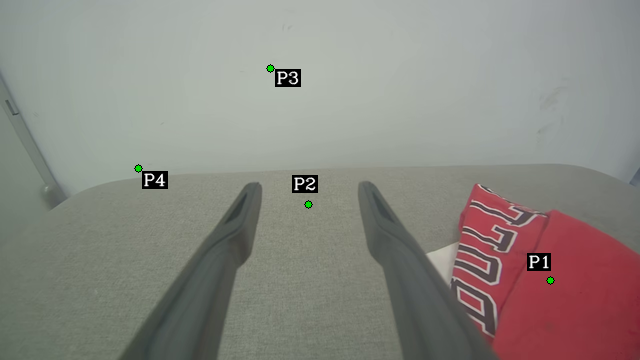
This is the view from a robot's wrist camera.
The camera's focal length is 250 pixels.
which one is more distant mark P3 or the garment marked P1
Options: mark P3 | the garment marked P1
mark P3
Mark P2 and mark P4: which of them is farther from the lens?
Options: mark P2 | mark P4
mark P4
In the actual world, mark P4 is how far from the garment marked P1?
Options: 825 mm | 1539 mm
825 mm
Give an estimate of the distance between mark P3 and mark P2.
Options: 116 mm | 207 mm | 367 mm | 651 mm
367 mm
